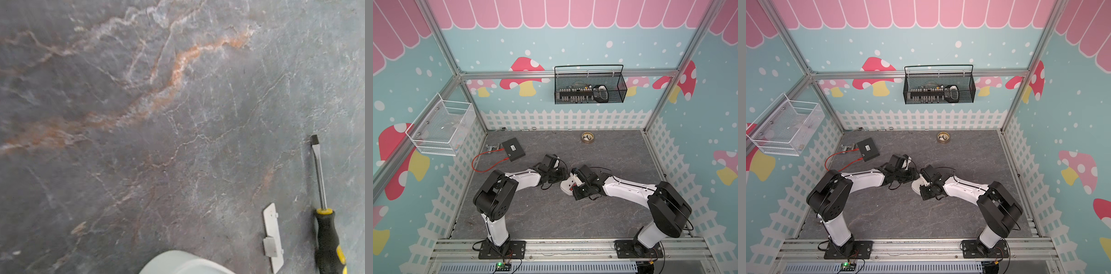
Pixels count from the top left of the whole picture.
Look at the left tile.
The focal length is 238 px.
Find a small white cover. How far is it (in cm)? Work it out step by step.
Pixel: (274, 234)
Opposite edges: (267, 206), (277, 272)
Apparent size = √((277 − 267)² + (272 − 206)²) = 67 px
Physical size ≈ 5.7 cm
Distance from the camera = focal length × physical size ÷ apparent size = 238 × 5.7 ÷ 67 = 20.2 cm
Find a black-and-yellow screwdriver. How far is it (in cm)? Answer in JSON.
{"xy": [326, 243], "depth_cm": 24.3}
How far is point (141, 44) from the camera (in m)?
0.120
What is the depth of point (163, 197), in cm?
13.1
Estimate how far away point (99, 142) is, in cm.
10.8
